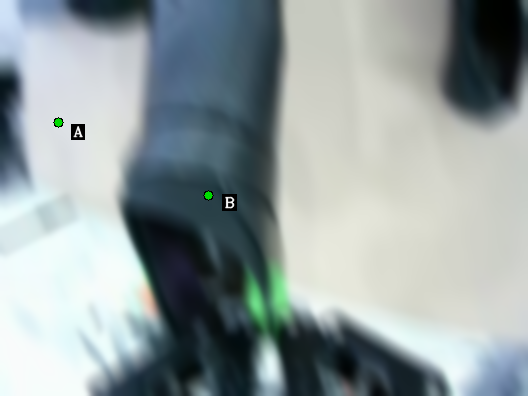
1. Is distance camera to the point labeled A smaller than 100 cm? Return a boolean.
true
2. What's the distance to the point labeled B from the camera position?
10.0 cm
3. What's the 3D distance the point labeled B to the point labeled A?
55.0 cm
